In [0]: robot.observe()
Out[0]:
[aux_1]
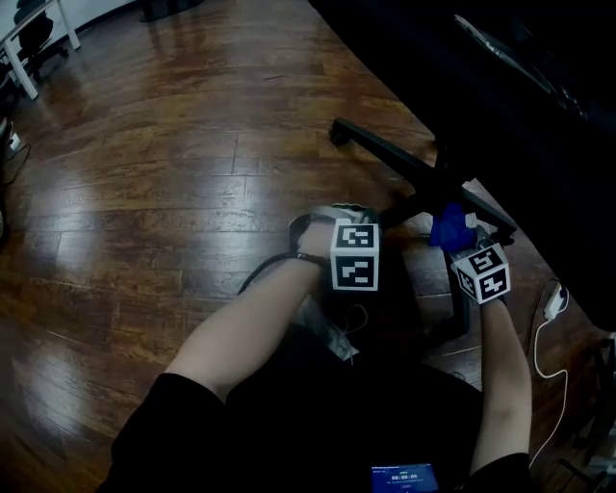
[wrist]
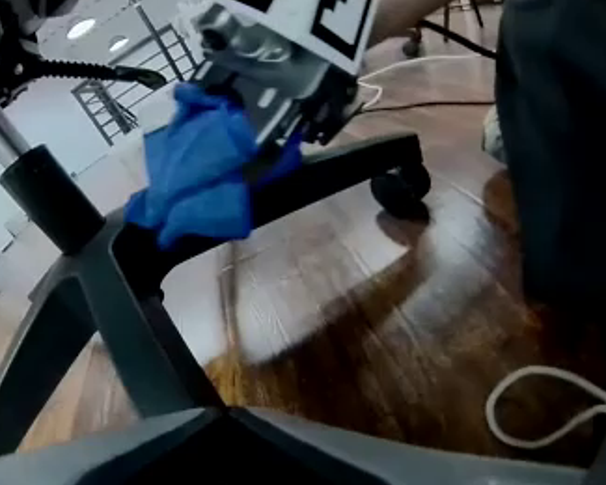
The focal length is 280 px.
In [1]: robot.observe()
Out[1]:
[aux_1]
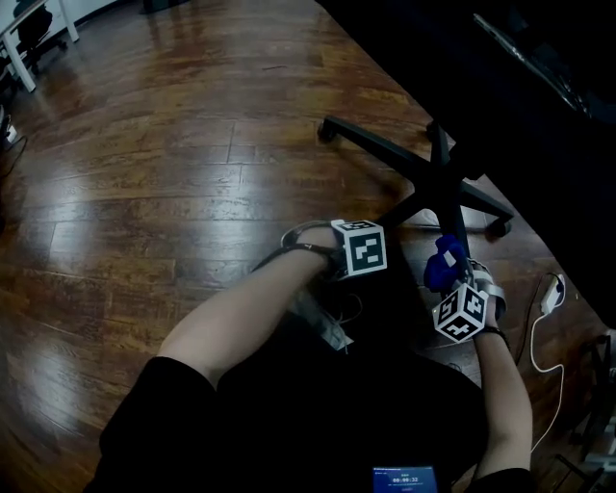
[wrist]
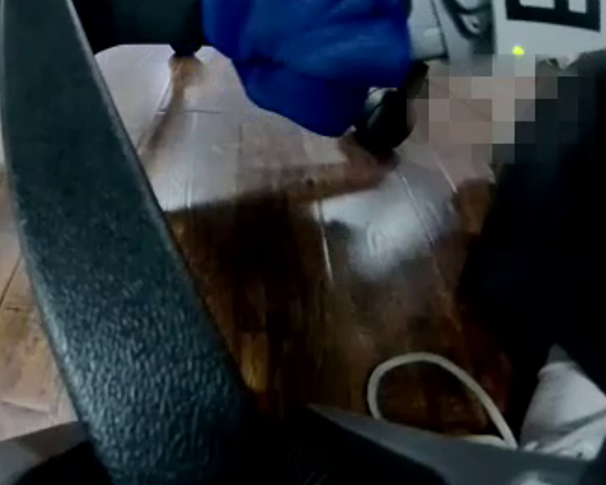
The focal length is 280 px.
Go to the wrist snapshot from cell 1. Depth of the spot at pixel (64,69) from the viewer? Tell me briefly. Around 0.067 m.
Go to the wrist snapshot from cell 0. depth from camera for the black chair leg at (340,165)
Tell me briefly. Roughly 0.263 m.
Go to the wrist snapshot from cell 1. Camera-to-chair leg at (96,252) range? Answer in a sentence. I'd estimate 0.049 m.
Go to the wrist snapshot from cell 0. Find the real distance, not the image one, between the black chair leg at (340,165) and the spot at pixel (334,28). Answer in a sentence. I'd say 0.129 m.
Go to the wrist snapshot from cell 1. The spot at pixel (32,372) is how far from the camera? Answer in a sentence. It's about 0.103 m away.
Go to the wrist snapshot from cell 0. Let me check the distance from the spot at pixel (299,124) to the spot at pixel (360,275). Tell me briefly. approx 0.174 m
